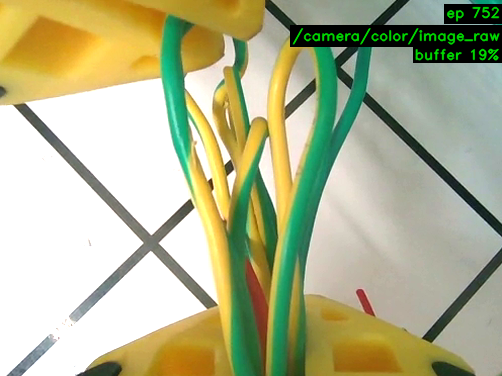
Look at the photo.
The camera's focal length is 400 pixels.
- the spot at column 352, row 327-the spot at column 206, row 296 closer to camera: spot at column 352, row 327
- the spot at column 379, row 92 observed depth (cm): 15.9
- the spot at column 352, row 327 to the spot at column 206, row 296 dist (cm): 8.6
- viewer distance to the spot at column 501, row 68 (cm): 16.0
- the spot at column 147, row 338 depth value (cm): 7.4
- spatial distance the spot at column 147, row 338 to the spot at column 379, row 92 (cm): 12.9
